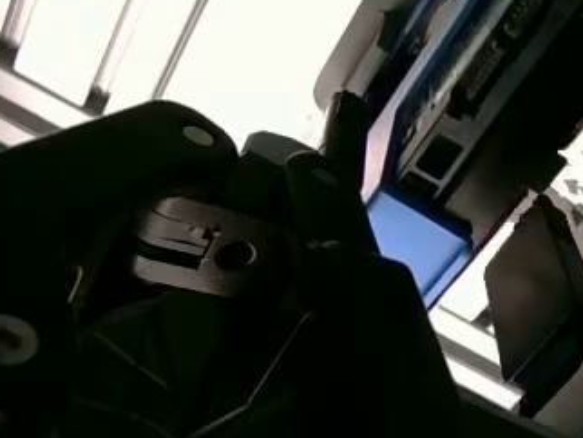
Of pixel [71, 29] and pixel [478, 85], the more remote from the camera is pixel [71, 29].
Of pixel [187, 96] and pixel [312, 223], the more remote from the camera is pixel [187, 96].
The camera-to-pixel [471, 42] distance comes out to 5.1 inches.
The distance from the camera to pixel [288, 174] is 4.5 inches.
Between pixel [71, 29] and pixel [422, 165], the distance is 8.5 inches.
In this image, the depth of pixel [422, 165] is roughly 5.1 inches.
